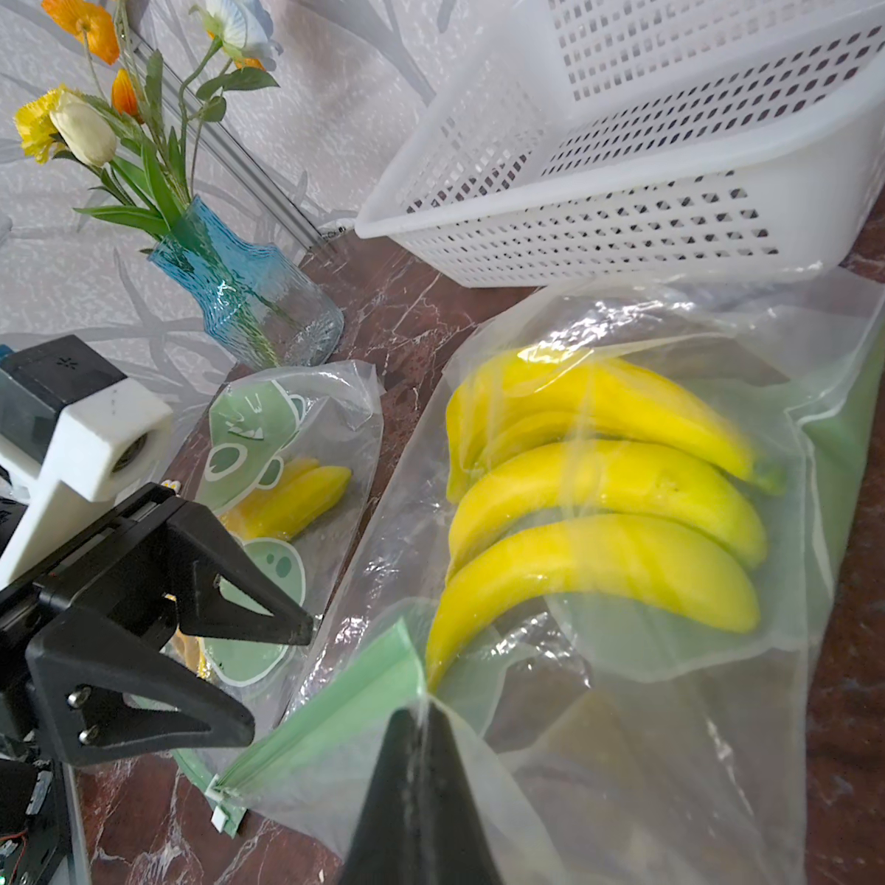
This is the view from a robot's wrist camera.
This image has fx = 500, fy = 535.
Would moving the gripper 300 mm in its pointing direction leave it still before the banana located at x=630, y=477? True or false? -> false
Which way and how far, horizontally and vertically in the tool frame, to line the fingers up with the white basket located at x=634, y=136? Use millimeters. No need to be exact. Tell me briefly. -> Shift 170 mm right and 116 mm up.
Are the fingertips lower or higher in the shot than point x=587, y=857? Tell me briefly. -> The fingertips are higher in the shot.
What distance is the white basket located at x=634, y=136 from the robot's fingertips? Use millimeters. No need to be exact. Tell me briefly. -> I estimate 443 mm.
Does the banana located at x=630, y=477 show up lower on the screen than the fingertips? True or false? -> False.
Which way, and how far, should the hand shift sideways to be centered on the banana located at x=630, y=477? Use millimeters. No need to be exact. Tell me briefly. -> Roughly 86 mm right.
